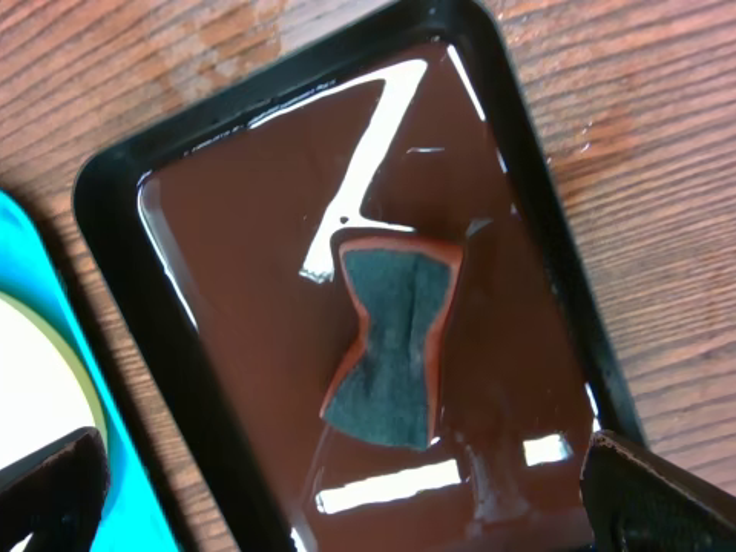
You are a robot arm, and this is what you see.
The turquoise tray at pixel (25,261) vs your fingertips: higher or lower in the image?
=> In the image, the turquoise tray at pixel (25,261) appears higher than the fingertips.
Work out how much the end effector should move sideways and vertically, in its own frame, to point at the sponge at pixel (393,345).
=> Aligning the claw with the sponge at pixel (393,345) in the gripper's own frame takes 0.8in right and 1.9in down.
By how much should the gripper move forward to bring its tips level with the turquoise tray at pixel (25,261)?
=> Along the tool axis, the turquoise tray at pixel (25,261) sits beyond the tool tip by 6.8in.
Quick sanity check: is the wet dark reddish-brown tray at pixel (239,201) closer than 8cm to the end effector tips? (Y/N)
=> N
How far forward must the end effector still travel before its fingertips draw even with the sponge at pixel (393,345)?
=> Ignoring sideways offset, the sponge at pixel (393,345) is ahead of the fingertips along the gripper's pointing direction by 4.4in.
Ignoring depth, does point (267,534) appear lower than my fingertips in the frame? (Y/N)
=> Y.
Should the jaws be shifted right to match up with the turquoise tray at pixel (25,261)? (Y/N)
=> N
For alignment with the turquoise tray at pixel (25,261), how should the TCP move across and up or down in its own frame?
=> To line the gripper up with the turquoise tray at pixel (25,261) in its own frame, it should move 6.8in left and 1.3in down.
